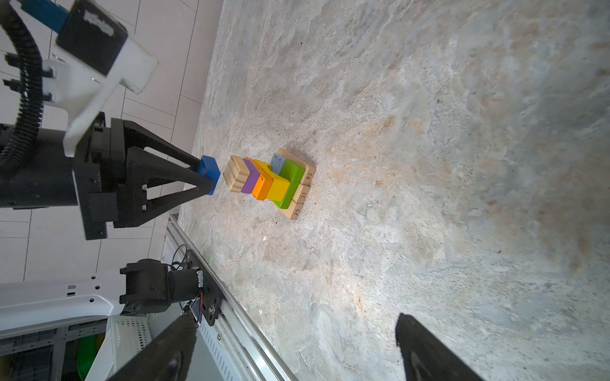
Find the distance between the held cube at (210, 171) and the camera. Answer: 23.3 centimetres.
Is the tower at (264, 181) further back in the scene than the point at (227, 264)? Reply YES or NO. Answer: NO.
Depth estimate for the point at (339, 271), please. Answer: 25.7 centimetres.
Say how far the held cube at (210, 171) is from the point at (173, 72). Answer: 55.7 centimetres.
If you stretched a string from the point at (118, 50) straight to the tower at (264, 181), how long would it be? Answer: 15.8 centimetres.
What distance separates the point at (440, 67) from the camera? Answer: 20.2 centimetres.
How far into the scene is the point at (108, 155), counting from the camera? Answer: 16.1 centimetres.
